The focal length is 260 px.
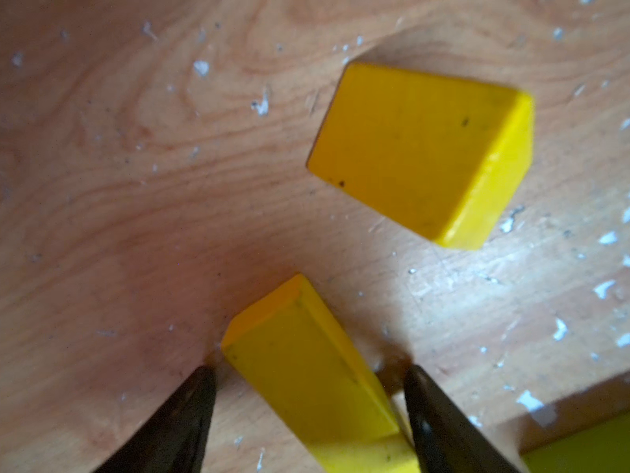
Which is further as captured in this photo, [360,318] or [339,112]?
[360,318]

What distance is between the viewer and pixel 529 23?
68 millimetres

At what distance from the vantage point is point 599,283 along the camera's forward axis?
0.090 meters

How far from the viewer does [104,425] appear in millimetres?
100

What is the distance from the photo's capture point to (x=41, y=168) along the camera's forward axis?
0.073 m

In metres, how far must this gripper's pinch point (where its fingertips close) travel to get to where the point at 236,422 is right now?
0.033

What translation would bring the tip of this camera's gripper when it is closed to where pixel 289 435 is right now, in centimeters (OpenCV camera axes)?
(-0.7, 2.4, 0.8)

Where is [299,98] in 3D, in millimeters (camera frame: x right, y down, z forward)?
(-4, -35, 71)

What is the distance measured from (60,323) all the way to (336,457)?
101 mm

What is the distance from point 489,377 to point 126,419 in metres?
0.136

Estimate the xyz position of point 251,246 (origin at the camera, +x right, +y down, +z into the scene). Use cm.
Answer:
(-2.0, 0.3, 8.2)

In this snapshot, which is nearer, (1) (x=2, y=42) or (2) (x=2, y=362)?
(1) (x=2, y=42)

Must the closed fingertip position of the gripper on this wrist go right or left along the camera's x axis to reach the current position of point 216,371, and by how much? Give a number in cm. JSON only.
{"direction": "left", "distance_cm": 3.3}

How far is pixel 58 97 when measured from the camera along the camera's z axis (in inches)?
2.70

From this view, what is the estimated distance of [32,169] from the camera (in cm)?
7.3

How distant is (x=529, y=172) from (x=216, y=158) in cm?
9.1

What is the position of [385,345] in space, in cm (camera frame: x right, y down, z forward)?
(2.5, 3.6, 9.4)

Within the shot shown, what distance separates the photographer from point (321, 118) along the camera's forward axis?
73 mm

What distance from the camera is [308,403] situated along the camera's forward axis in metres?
0.082

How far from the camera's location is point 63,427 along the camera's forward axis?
3.93 inches

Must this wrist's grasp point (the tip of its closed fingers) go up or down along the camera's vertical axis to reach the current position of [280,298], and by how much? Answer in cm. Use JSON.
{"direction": "up", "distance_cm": 3.1}

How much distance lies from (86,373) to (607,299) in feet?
0.596

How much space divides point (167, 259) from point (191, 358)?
0.035m

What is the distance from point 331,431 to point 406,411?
3.5 cm
